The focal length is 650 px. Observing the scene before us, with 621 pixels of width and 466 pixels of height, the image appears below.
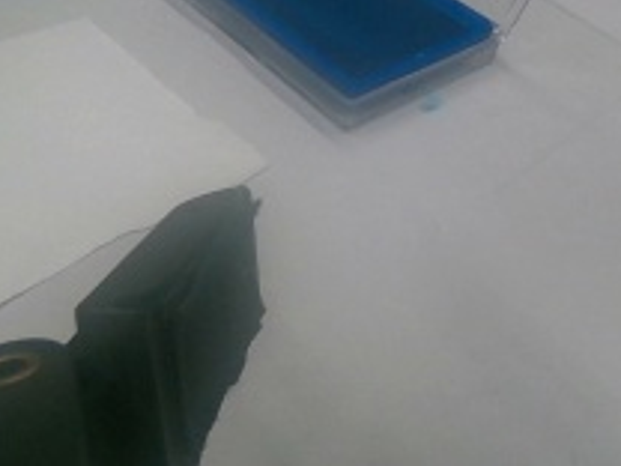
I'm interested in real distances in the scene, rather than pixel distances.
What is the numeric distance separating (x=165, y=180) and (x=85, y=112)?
0.04 meters

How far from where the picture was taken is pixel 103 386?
0.07 metres

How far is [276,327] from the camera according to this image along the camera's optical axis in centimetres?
17.9

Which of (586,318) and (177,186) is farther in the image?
(177,186)

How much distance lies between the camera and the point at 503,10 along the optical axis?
0.30 meters

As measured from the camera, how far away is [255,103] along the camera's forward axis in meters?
0.24

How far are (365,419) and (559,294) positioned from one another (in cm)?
7.4

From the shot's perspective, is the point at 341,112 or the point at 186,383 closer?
the point at 186,383

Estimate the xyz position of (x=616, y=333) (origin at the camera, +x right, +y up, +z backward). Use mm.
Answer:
(91, -30, -183)

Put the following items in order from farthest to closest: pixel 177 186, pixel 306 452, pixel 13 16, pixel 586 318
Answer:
pixel 13 16, pixel 177 186, pixel 586 318, pixel 306 452

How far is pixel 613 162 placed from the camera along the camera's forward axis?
23.4 centimetres

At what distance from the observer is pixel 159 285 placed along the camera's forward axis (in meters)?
0.07

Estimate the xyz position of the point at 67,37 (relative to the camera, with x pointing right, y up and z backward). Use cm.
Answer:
(-8.9, 7.4, -25.7)

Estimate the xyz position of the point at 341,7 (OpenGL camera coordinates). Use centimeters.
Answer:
(1.3, 9.2, -26.2)

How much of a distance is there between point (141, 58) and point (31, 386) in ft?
0.67

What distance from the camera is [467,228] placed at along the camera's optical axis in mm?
207

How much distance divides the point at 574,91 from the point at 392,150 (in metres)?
0.10

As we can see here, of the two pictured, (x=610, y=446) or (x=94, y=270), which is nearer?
(x=610, y=446)

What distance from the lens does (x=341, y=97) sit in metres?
0.23

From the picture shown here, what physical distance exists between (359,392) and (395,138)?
0.10 meters

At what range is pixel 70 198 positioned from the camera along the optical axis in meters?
0.20

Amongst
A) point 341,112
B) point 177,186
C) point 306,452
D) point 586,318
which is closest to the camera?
point 306,452

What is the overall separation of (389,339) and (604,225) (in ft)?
0.30
